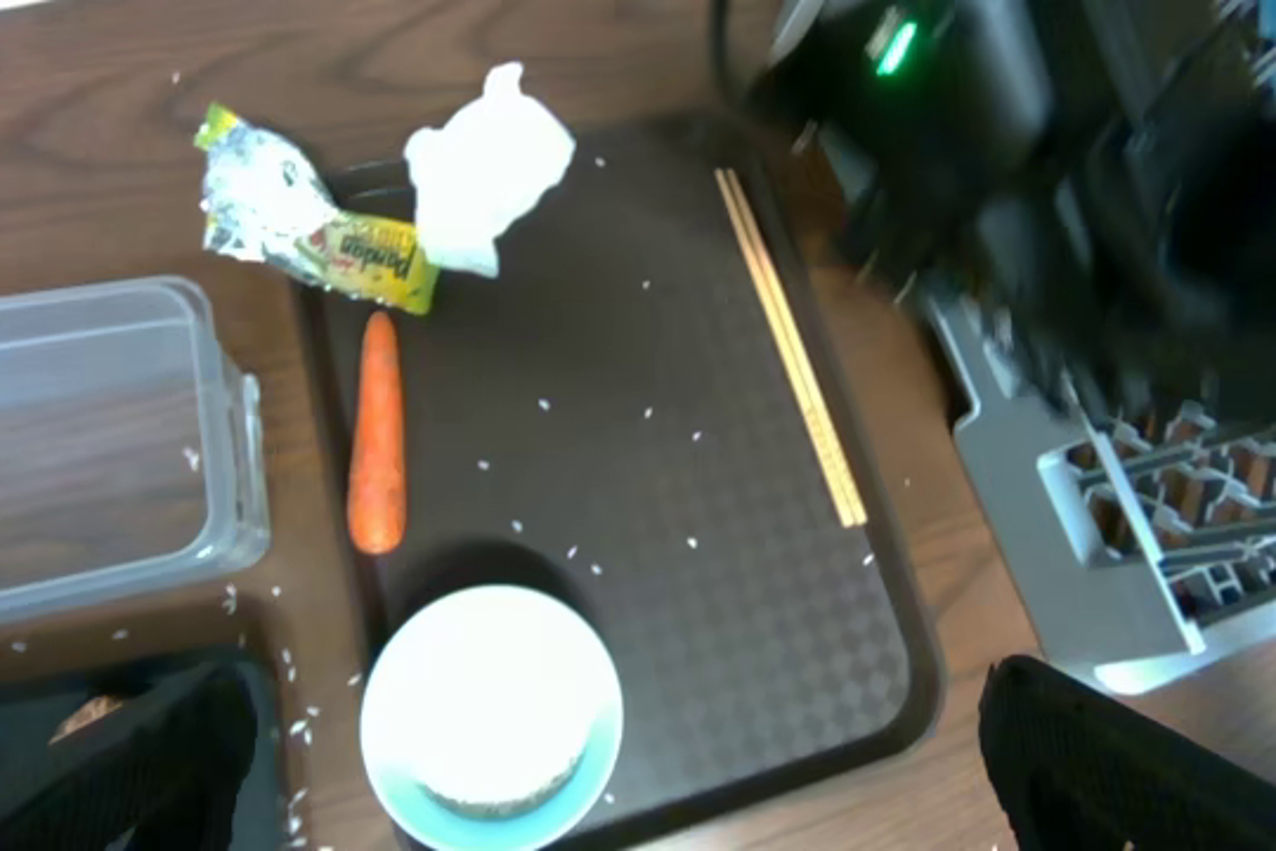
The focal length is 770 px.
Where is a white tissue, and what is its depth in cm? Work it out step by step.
Pixel: (490, 161)
Edges: (419, 232), (557, 121)
Apparent size = sqrt((557 - 419)^2 + (232 - 121)^2) = 177 px
True size ≈ 10.8 cm
Distance = focal length * true size / apparent size = 770 * 10.8 / 177 = 47.0 cm
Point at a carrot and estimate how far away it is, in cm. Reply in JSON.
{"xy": [374, 492], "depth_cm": 39.3}
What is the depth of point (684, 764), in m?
0.401
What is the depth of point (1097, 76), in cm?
16.3
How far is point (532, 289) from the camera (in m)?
0.462
